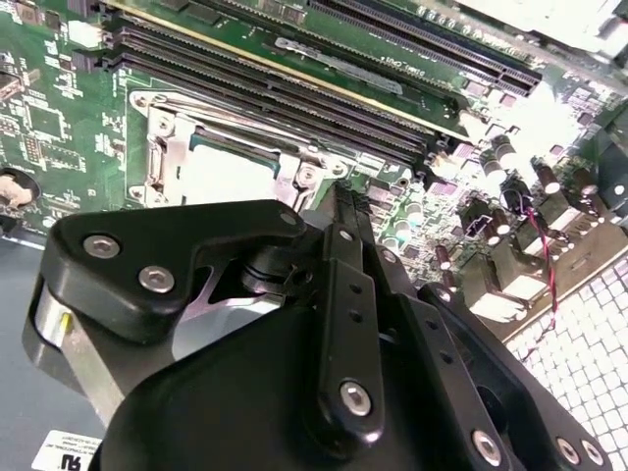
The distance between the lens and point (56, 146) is eight inches.
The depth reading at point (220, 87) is six inches.
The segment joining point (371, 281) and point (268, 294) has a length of one inch.
